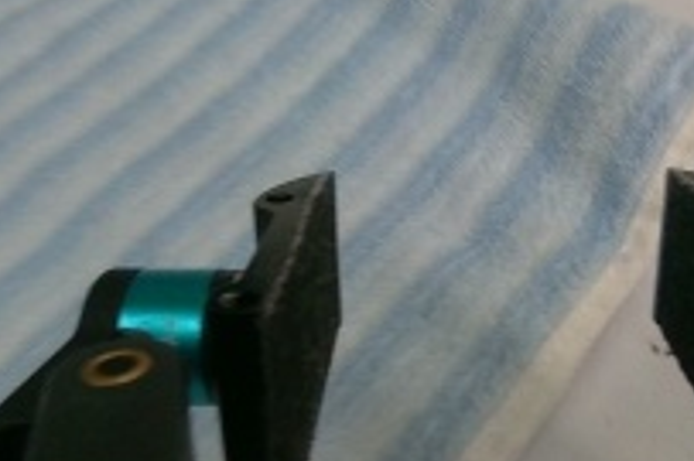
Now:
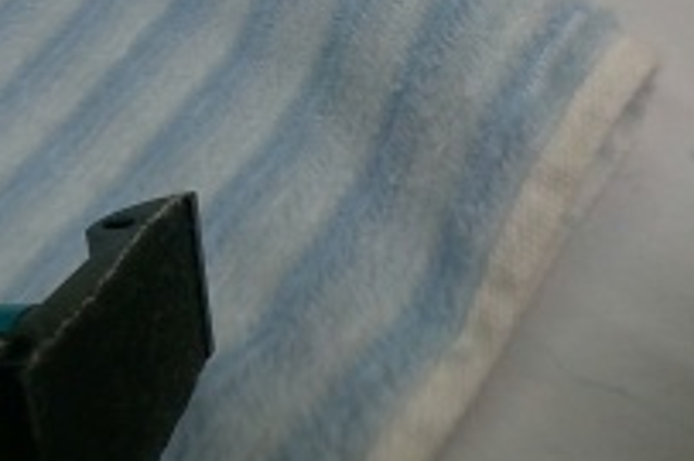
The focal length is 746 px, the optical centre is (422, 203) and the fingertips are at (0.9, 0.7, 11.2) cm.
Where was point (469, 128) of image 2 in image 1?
[628, 109]
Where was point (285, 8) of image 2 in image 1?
[474, 26]
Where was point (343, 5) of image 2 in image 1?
[522, 25]
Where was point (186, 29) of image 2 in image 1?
[393, 37]
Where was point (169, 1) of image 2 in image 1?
[378, 17]
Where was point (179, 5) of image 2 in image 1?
[386, 20]
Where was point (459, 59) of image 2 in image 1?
[618, 64]
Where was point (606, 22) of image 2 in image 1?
out of view
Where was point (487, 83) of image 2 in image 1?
[639, 80]
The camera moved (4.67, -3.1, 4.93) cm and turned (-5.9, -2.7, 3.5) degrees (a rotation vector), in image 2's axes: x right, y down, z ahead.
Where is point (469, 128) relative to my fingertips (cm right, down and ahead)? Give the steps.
Same point in image 1: (628, 109)
Lens distortion: small
With the camera's turn undone = (628, 109) rotated by (5.9, 2.7, -3.5) degrees = (662, 14)
Parallax in x = 662 - 469 = 193 px
Pixels from centre = 662 - 422 = 240 px
Depth = (focal length * move right - pixels from centre * move ahead) / parallax = (746 * 4.67 - 240 * 4.93) / 193 = (3483.82 - 1183.2) / 193 = 2300.62 / 193 = 11.9 cm
Right of the camera = (x - centre x) * depth / focal length = (469 - 422) * 11.9 / 746 = 0.7 cm
Down from the camera = (y - centre y) * depth / focal length = (128 - 203) * 11.9 / 746 = -1.2 cm
From the fingertips = (right, down, depth) - fingertips = (0.7, -1.2, 11.9) - (0.9, 0.7, 11.2) = (-0.2, -1.9, 0.7) cm
Would the fingertips close on that exact spot? maybe
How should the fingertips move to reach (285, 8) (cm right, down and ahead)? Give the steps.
Same point in image 1: (474, 26)
Lens distortion: small
With the camera's turn undone = (474, 26) rotated by (5.9, 2.7, -3.5) degrees = (498, -62)
Parallax in x = 498 - 285 = 213 px
Pixels from centre = 498 - 422 = 76 px
Depth = (focal length * move right - pixels from centre * move ahead) / parallax = (746 * 4.67 - 76 * 4.93) / 213 = (3483.82 - 374.68) / 213 = 3109.14 / 213 = 14.6 cm
Right of the camera = (x - centre x) * depth / focal length = (285 - 422) * 14.6 / 746 = -2.7 cm
Down from the camera = (y - centre y) * depth / focal length = (8 - 203) * 14.6 / 746 = -3.8 cm
From the fingertips = (right, down, depth) - fingertips = (-2.7, -3.8, 14.6) - (0.9, 0.7, 11.2) = (-3.6, -4.5, 3.4) cm
Would the fingertips close on that exact spot? no
